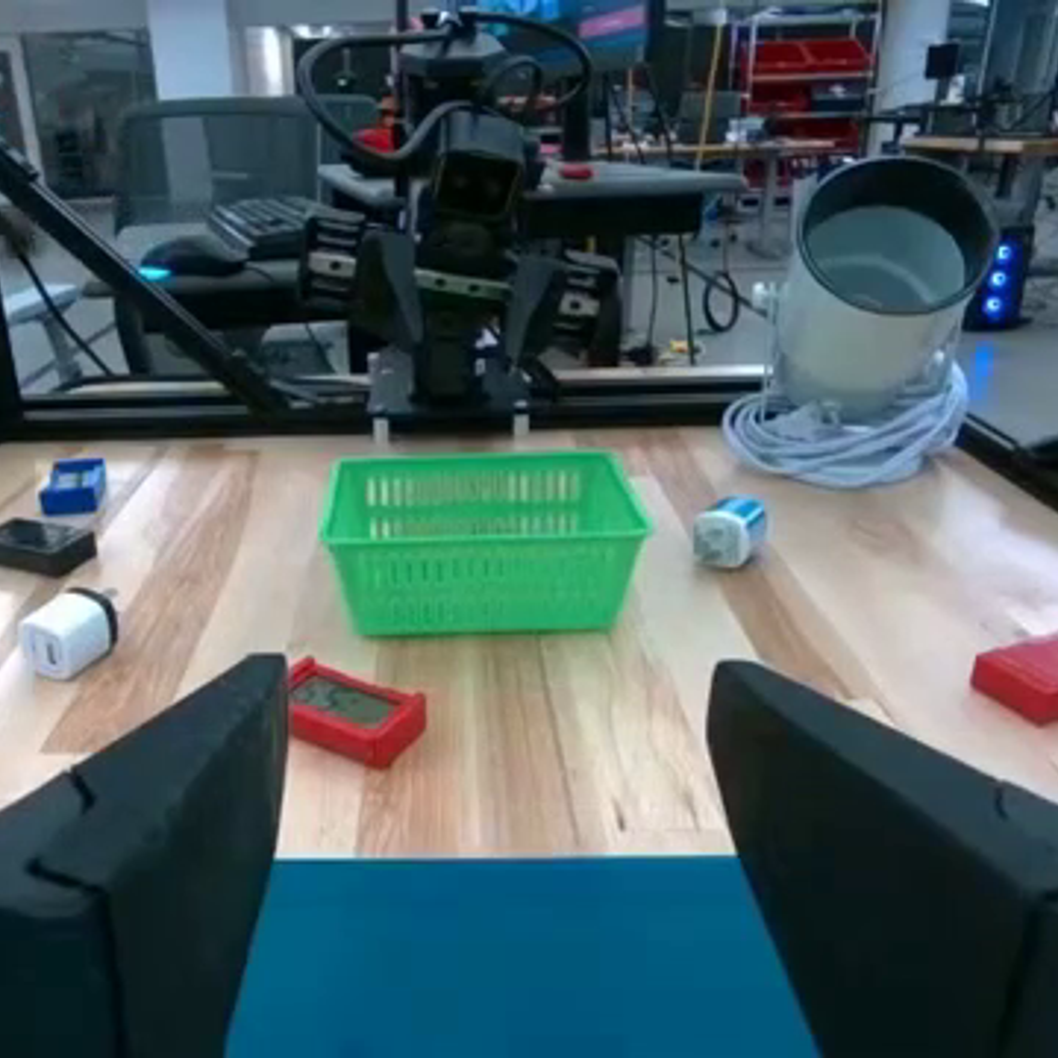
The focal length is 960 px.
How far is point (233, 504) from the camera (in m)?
0.618
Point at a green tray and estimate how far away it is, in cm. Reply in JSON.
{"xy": [480, 542], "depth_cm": 42.2}
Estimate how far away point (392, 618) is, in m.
0.449
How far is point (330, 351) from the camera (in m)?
1.095
